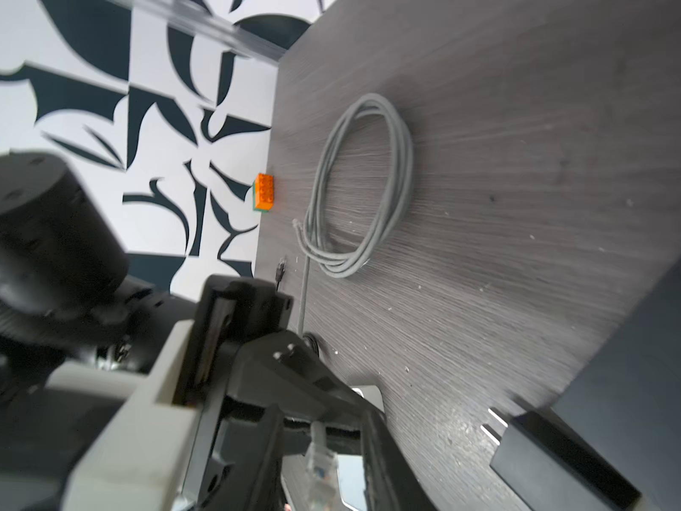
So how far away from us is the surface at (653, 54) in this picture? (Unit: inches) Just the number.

5.9

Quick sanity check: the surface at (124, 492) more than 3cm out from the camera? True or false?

true

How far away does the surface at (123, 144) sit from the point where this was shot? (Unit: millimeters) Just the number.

578

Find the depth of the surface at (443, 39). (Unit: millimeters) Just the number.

257

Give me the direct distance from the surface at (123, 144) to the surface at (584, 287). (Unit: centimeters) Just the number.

76.1

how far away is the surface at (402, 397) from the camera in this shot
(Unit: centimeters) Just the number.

26.6

